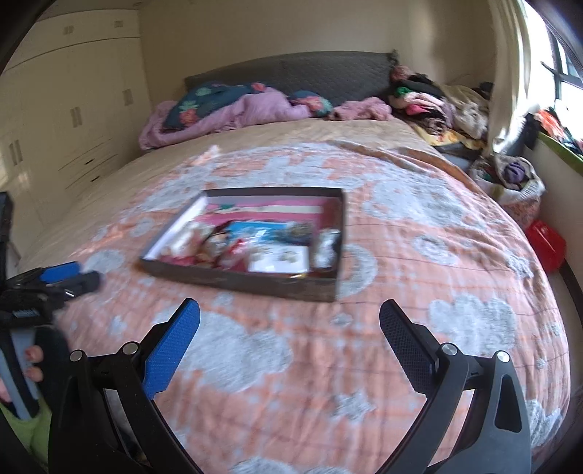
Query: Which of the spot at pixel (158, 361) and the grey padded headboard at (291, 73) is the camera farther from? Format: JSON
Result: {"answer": "grey padded headboard at (291, 73)"}
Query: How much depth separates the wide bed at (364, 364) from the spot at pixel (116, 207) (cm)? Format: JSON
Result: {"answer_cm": 42.2}
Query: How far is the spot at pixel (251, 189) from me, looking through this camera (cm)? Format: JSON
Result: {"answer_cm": 44.5}
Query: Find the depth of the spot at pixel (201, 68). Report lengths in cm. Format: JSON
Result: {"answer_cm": 181.6}
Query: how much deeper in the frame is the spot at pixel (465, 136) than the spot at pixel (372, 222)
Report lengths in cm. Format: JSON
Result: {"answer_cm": 73.9}
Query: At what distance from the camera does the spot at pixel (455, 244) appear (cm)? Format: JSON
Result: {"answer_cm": 29.1}
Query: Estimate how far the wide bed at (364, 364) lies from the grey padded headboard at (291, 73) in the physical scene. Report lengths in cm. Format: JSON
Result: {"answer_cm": 218.7}
